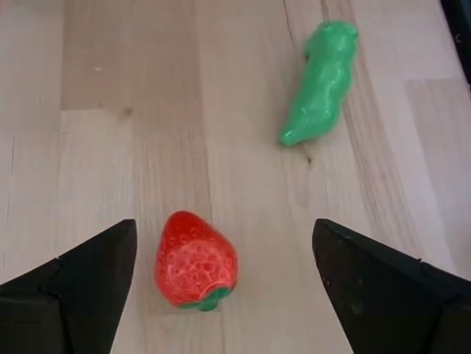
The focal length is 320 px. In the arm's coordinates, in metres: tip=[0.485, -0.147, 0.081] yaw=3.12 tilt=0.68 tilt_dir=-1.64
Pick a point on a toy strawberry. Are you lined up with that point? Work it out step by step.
Toy strawberry: at (195, 260)
Spot straight below the gripper: (208, 249)
Gap right in the picture ≈ -0.006 m
Gap up in the picture ≈ -0.004 m
Picture right, in the arm's axes = (cos(yaw), sin(yaw)) = (cos(3.12), sin(3.12)) = (-1.000, 0.022)
Picture up, in the arm's axes = (-sin(yaw), cos(yaw)) = (-0.022, -1.000)
Move = gap right × picture right + gap up × picture up = -0.006 × (-1.000, 0.022) + (-0.004) × (-0.022, -1.000) = (0.006, 0.004) m
New position = tip + move = (0.485, -0.147) + (0.006, 0.004) = (0.491, -0.143) m
Length of the move = √(0.006² + 0.004²) = 0.007 m
Lined up (within 0.02 m)? 0.007 < 0.02, so yes
